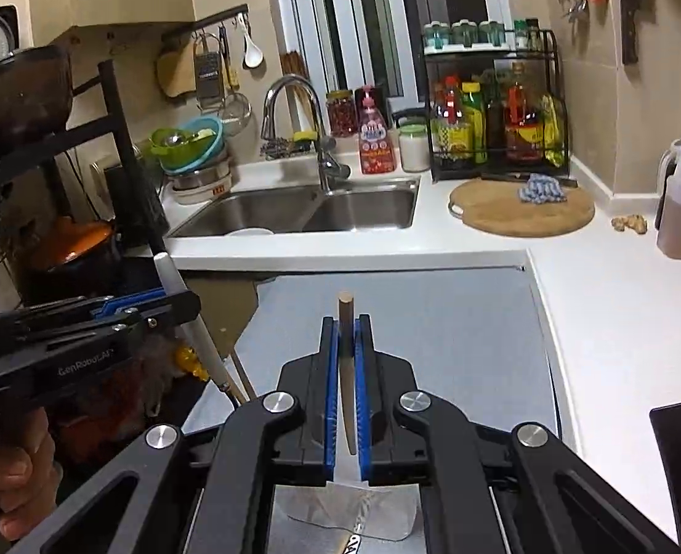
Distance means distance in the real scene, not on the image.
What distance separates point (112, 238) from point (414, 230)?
67.7 cm

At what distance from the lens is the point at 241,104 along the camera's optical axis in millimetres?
1194

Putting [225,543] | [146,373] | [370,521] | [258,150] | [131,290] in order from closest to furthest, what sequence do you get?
[225,543] < [370,521] < [131,290] < [146,373] < [258,150]

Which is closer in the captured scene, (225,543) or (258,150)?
(225,543)

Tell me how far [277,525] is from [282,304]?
17.12 inches

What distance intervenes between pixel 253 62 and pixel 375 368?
4.167 feet

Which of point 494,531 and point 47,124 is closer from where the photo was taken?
point 494,531

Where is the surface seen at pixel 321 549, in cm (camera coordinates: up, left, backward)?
(-28.6, 2.1, -31.8)

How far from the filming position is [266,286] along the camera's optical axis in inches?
32.74

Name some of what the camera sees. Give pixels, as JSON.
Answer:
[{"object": "single chopstick", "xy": [345, 309]}]

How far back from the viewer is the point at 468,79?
0.945m

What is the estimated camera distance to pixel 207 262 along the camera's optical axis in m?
0.850

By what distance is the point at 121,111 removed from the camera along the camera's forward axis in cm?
66.4

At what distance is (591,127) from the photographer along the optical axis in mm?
691

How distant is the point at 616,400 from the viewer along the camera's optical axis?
0.328m

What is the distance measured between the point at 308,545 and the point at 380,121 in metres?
1.072

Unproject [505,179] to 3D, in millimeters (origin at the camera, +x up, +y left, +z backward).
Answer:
(244, -427, -883)

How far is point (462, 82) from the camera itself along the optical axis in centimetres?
93.3
